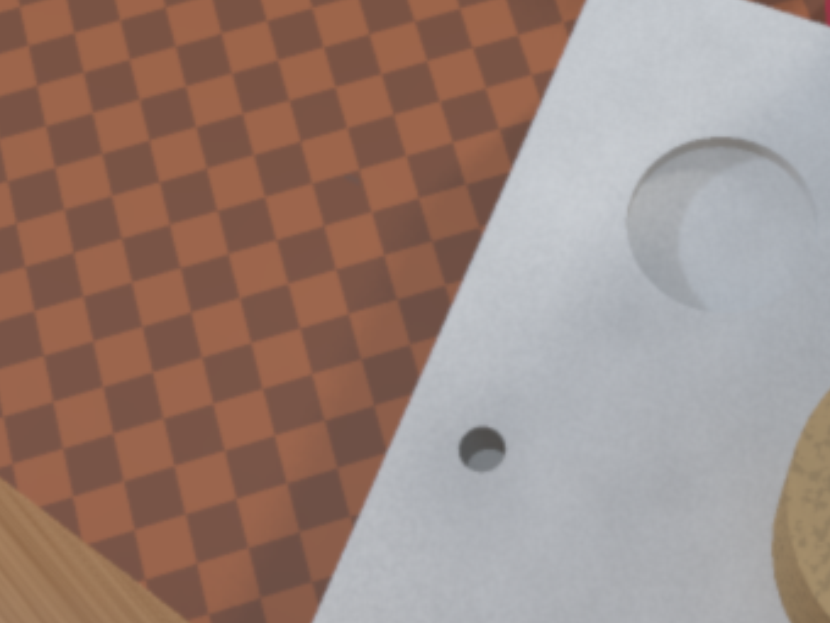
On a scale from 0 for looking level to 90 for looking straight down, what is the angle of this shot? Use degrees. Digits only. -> 68
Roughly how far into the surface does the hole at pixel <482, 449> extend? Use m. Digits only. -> 0.013
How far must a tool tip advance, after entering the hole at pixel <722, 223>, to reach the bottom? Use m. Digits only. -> 0.004
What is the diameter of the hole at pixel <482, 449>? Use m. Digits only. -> 0.007
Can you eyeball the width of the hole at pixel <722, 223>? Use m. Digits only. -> 0.030
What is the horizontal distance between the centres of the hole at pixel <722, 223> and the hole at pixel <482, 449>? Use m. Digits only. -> 0.051
